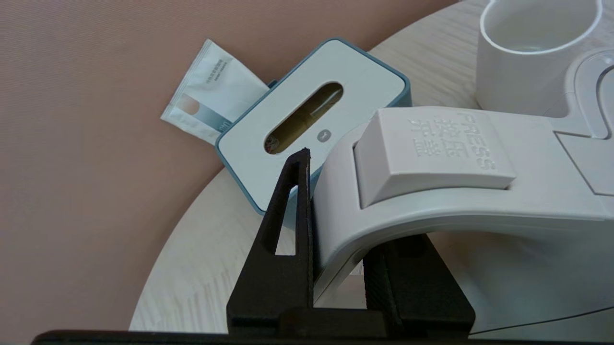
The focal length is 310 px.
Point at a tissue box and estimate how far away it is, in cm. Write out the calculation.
Location: (307, 120)
Opposite edges: (238, 185), (380, 61)
Apparent size = √((380 − 238)² + (185 − 61)²) = 189 px
Physical size ≈ 17.5 cm
Distance = focal length × physical size / apparent size = 310 × 17.5 / 189 = 28.7 cm
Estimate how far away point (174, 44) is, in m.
0.307
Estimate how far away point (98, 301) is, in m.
0.500
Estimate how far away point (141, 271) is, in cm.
50.4
